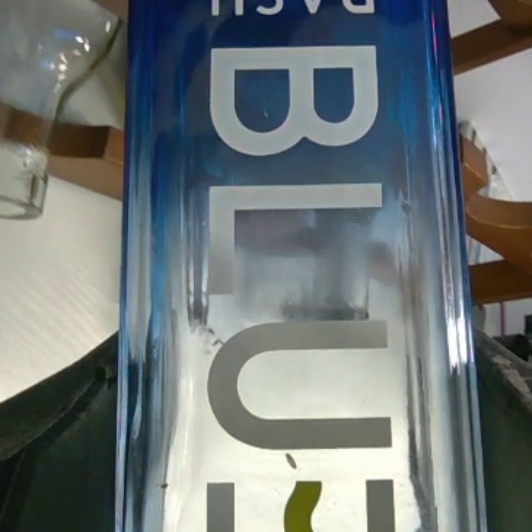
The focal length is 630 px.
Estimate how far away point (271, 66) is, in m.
0.110
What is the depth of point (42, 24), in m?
0.228
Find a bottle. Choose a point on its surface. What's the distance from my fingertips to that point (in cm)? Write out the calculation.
Where the fingertips would meet: at (302, 323), depth ≈ 14.9 cm
Bottle: at (298, 486), depth ≈ 9.5 cm
Forward = object depth - fingertip depth = 9.5 - 14.9 = -5.4 cm
Right of the fingertips ≈ 0.0 cm
Down from the fingertips ≈ 1.8 cm
Straight-line distance = √(forward² + right² + down²) = √((-5.4)² + 0.0² + 1.8²) = 5.7 cm
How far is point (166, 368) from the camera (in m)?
0.099
